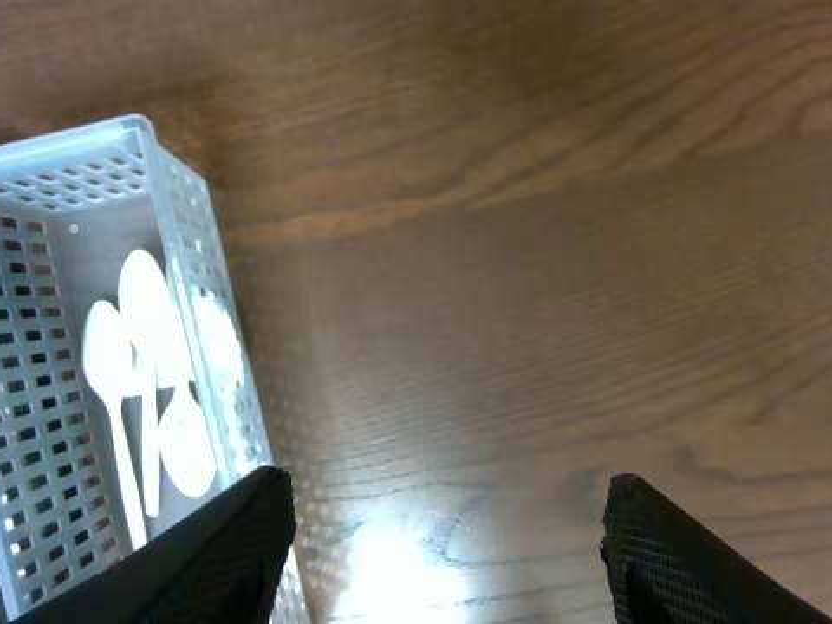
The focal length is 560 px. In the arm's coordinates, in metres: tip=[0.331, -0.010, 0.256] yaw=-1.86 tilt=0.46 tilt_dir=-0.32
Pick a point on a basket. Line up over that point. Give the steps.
Basket: pixel (35, 226)
Going straight down, the gripper lands at: (441, 376)
Gap right in the image ~ -0.252 m
Gap up in the image ~ 0.093 m
Image right, in the arm's axes = (cos(yaw), sin(yaw)) = (cos(-1.86), sin(-1.86)) = (-0.285, -0.958)
Image up, in the arm's axes = (-sin(yaw), cos(yaw)) = (0.958, -0.285)
Move = gap right * image right + gap up * image up = -0.252 * (-0.285, -0.958) + 0.093 * (0.958, -0.285) = (0.161, 0.215) m
Goal = tip + move = (0.331, -0.010) + (0.161, 0.215) = (0.492, 0.205) m
Length of the move = sqrt(0.161**2 + 0.215**2) = 0.269 m
Lined up before moving (within 0.02 m)? 0.269 >= 0.02, so no
